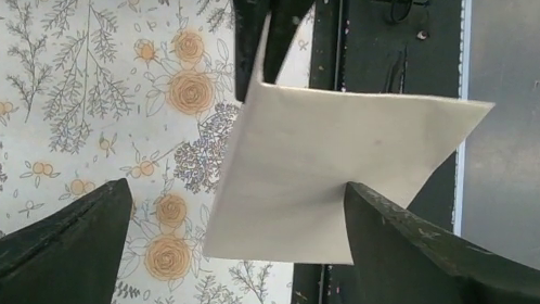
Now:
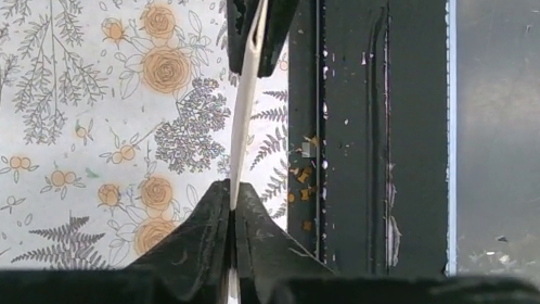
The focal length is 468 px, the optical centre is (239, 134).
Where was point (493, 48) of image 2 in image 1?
[503, 99]
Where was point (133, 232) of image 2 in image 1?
[145, 247]
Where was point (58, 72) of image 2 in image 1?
[88, 85]
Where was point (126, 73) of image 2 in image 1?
[153, 92]
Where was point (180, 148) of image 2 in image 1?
[198, 168]
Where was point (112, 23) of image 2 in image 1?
[144, 44]
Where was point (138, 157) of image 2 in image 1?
[156, 174]
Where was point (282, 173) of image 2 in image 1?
hidden
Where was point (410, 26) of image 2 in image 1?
[425, 72]
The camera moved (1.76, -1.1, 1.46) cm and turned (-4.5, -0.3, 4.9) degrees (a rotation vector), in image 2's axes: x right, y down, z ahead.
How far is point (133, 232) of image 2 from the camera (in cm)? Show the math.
Same point in image 1: (145, 247)
Lens distortion: small
With the camera's turn undone = (145, 247) rotated by (4.5, 0.3, -4.9) degrees = (157, 216)
Shift in x = 157 - 133 = 24 px
Pixels from centre = 157 - 239 = -82 px
Depth = (focal length × move right - pixels from centre × move ahead) / shift = (468 × 1.76 - (-82) × 1.46) / 24 = (823.68 - (-119.72)) / 24 = 943.4 / 24 = 39.3 cm
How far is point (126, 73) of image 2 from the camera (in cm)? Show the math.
Same point in image 1: (153, 92)
Lens distortion: small
With the camera's turn undone = (153, 92) rotated by (4.5, 0.3, -4.9) degrees = (150, 62)
Shift in x = 150 - 126 = 24 px
Pixels from centre = 150 - 239 = -89 px
Depth = (focal length × move right - pixels from centre × move ahead) / shift = (468 × 1.76 - (-89) × 1.46) / 24 = (823.68 - (-129.94)) / 24 = 953.62 / 24 = 39.7 cm
